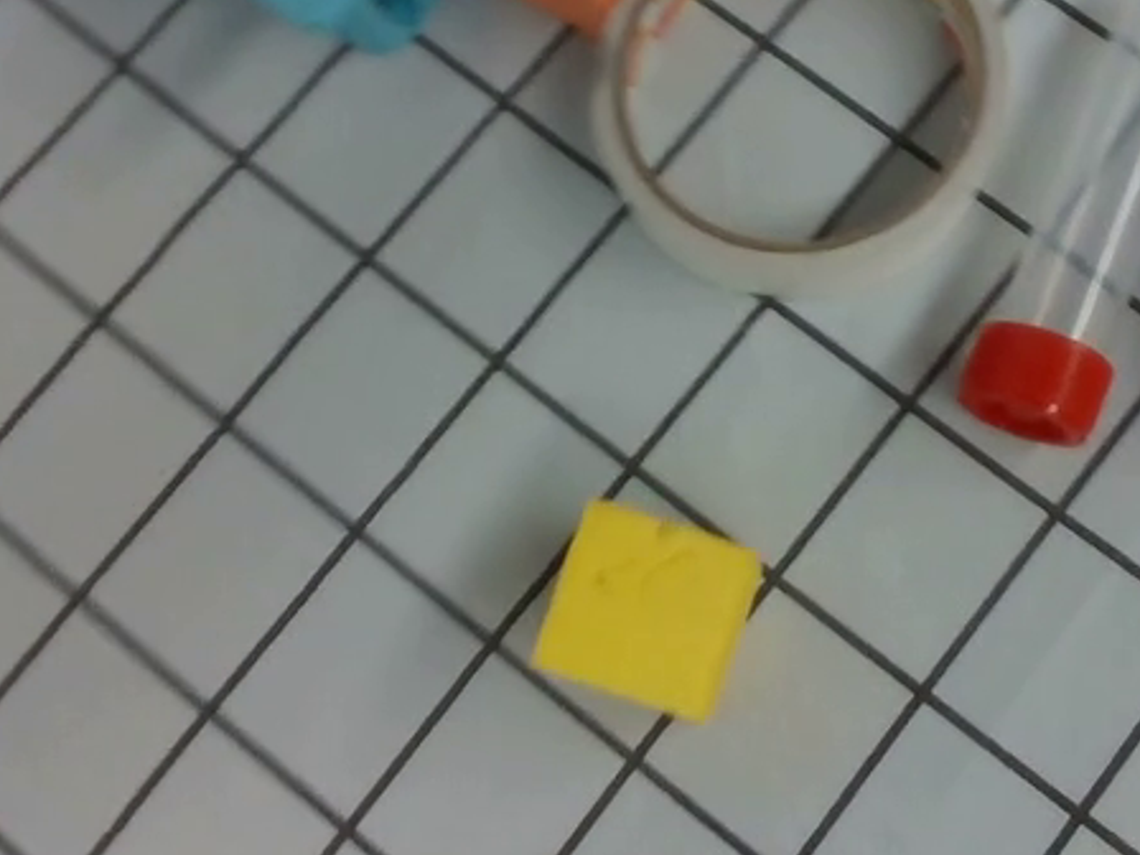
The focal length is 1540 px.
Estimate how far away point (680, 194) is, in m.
0.353
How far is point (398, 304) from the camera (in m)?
0.350
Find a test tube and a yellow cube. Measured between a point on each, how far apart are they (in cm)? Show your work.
Test tube: pixel (1036, 382), depth: about 30.4 cm
Yellow cube: pixel (652, 599), depth: about 29.4 cm
Offset in the image plane: about 8.6 cm
Depth offset = 30.4 - 29.4 = 1.0 cm
Straight-line distance = sqrt(offset in the image plane^2 + depth offset^2) = sqrt(8.6^2 + 1.0^2) = 8.7 cm
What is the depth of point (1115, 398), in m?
0.331
